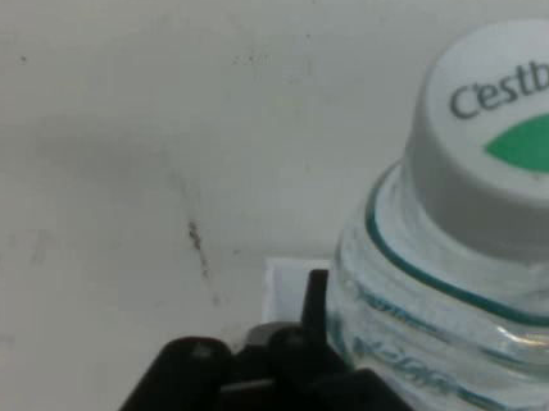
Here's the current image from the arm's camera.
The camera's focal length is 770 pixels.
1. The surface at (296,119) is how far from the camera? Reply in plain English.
Measured from the camera, the surface at (296,119) is 50.4 cm away.
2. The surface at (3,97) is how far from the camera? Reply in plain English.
Measured from the camera, the surface at (3,97) is 52.8 cm away.
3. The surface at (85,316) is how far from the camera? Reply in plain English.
Measured from the camera, the surface at (85,316) is 45.1 cm away.
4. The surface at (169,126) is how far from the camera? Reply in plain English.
Measured from the camera, the surface at (169,126) is 50.9 cm away.
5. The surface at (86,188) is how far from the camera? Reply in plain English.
Measured from the camera, the surface at (86,188) is 49.0 cm away.
